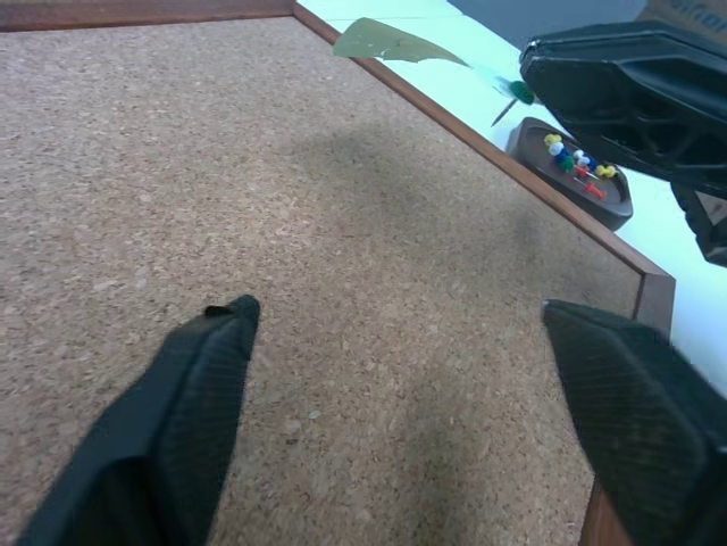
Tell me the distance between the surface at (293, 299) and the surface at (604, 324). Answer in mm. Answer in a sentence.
Going straight from the surface at (293, 299) to the surface at (604, 324) covers 86 mm.
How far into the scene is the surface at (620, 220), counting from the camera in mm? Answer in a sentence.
Along the camera's viewing axis, the surface at (620, 220) is 282 mm out.
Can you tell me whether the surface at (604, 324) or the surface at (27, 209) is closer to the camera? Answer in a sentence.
Of the surface at (27, 209) and the surface at (604, 324), the one nearer the lens is the surface at (604, 324).
